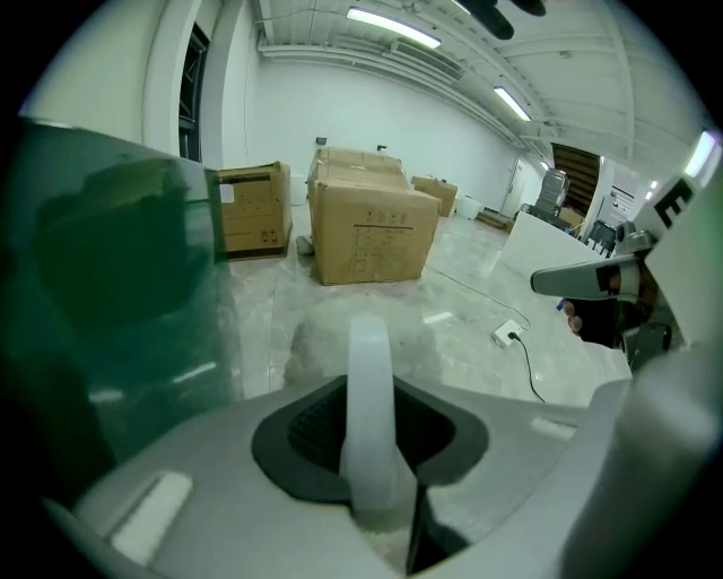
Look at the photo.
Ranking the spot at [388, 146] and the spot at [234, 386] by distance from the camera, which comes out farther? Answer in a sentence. The spot at [388, 146] is more distant.
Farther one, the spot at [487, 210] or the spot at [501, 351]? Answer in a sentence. My answer is the spot at [487, 210].
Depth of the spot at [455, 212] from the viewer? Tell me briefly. Roughly 3551 millimeters from the viewpoint.
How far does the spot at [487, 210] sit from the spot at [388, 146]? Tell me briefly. Close to 3489 millimeters.
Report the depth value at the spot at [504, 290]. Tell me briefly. Roughly 1007 millimeters.
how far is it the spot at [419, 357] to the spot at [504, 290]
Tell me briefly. Just about 962 millimeters.
